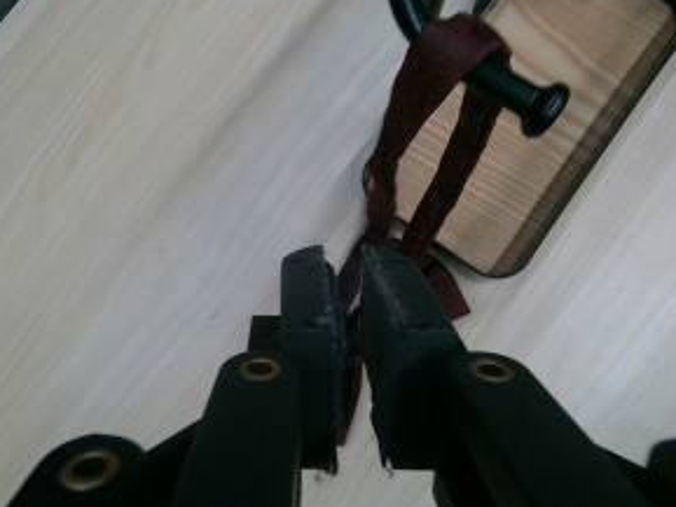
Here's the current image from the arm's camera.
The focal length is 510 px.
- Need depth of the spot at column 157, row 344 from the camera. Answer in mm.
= 300
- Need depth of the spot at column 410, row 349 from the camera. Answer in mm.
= 81
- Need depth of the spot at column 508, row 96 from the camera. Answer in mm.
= 118
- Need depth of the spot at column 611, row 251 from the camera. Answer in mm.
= 296
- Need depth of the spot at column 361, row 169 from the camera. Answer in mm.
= 309
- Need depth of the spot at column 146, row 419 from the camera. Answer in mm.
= 293
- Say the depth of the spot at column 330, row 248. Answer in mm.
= 304
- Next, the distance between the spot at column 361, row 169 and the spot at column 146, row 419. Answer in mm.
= 198
